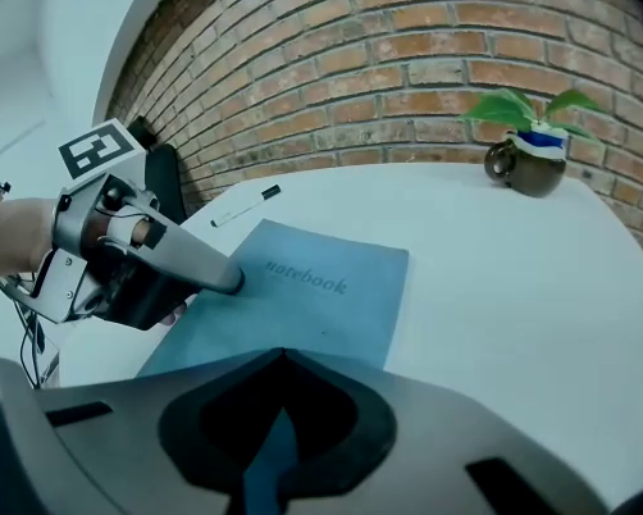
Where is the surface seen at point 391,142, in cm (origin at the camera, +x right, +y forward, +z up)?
(17.0, 41.2, 26.5)

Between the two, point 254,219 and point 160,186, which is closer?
point 254,219

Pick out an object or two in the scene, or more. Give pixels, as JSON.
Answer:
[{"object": "notebook", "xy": [267, 473]}]

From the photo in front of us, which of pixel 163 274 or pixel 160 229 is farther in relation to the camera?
pixel 163 274

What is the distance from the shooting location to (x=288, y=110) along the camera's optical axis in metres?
0.436

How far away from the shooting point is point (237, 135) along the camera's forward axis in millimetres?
535

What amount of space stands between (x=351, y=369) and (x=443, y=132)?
0.483 m

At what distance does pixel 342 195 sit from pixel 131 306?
0.943 feet

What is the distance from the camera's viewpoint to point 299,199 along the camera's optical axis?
31.0 cm

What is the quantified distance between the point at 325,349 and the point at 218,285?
88mm

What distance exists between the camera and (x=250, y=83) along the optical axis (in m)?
0.404

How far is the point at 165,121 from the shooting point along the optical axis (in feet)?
1.880

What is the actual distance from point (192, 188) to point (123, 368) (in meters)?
0.965

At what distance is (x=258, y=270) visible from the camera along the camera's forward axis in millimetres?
164

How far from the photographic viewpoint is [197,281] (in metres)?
0.117

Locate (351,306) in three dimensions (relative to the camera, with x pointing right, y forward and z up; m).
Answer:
(0.022, 0.139, -0.035)

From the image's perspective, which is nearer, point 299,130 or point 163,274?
point 163,274

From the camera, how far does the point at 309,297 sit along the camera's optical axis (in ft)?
0.469
